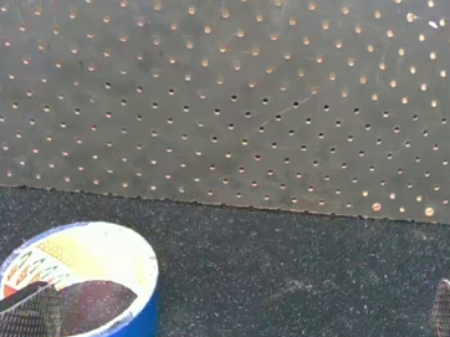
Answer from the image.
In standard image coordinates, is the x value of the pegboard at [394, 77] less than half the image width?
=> no
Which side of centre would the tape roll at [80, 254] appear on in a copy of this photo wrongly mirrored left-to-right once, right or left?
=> right
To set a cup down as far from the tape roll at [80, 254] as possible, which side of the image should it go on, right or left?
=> right
